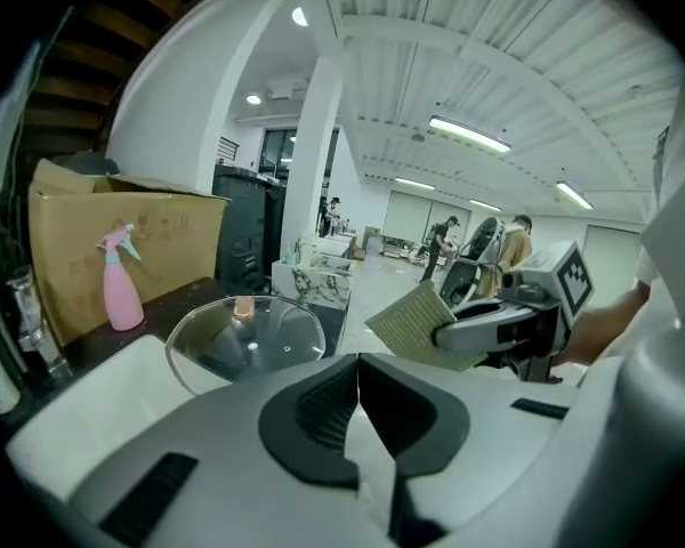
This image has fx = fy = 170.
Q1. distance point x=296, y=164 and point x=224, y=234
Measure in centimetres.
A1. My estimate is 82.8 cm.

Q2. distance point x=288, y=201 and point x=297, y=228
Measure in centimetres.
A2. My estimate is 25.0 cm.

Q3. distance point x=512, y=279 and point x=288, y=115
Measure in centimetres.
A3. My estimate is 707.7 cm.

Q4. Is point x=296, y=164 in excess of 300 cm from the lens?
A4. Nope

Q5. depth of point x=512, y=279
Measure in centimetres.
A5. Depth: 15.1 cm.

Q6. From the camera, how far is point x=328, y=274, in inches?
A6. 36.8 in or so.

